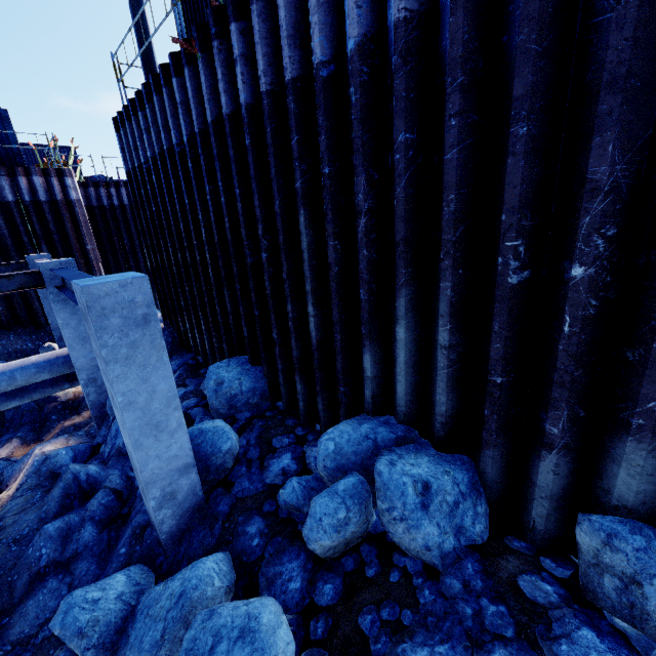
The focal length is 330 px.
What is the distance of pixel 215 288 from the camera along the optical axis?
6684 mm

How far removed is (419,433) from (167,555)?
364cm

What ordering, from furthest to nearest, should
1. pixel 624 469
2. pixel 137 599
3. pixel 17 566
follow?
pixel 17 566 → pixel 137 599 → pixel 624 469

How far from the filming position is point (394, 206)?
3.26 metres

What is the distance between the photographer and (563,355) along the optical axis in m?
2.53

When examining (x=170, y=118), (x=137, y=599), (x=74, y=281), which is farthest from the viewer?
(x=170, y=118)

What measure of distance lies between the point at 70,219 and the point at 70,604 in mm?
15808

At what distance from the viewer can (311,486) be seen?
4160mm

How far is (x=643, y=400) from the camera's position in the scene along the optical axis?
7.41 feet

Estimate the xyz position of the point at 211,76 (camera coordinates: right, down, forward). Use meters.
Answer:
(-1.74, -3.76, 4.91)

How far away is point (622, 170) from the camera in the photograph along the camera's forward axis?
6.77 ft

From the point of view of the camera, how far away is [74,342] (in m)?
7.27

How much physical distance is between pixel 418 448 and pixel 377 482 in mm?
715

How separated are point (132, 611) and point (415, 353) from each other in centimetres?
419

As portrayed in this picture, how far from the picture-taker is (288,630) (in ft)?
8.59

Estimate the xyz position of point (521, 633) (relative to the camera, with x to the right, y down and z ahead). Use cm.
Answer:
(140, 222, 238)

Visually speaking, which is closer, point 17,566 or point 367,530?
point 367,530

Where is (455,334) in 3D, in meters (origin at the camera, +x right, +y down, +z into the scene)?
(1.24, 0.06, 3.18)

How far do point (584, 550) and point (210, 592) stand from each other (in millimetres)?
3435

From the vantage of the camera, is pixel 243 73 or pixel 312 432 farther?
pixel 312 432

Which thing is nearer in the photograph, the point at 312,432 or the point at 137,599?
the point at 137,599

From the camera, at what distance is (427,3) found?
264 cm

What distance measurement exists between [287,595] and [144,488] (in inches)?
83.7
